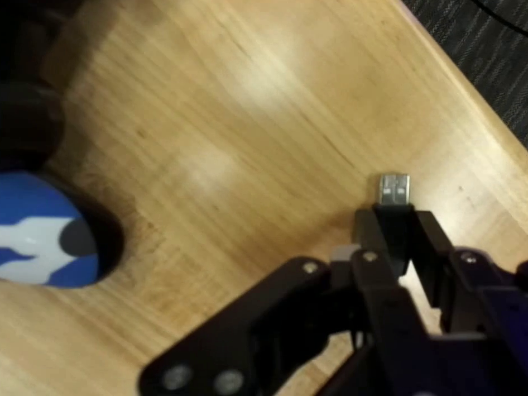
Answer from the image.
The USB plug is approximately 1.3 centimetres in width.
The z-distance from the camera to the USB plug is 16.9 centimetres.
